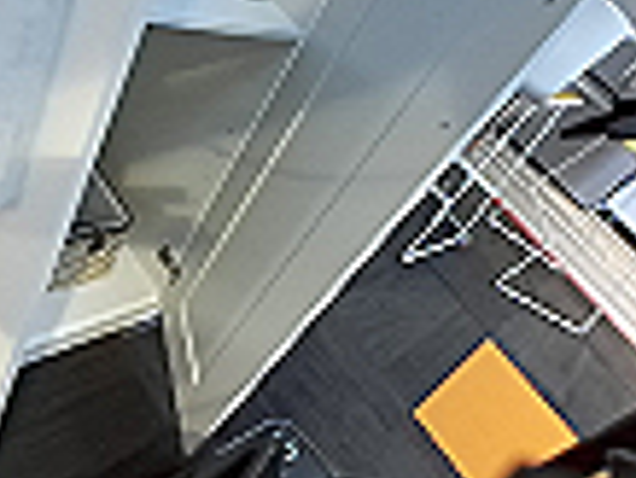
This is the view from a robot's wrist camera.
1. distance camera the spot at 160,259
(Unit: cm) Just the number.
125.2
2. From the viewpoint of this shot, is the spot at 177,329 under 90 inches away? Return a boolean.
True
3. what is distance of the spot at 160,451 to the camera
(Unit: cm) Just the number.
111.6
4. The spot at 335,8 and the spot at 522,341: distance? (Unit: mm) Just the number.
1729
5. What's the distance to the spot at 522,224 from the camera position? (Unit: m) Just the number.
2.902
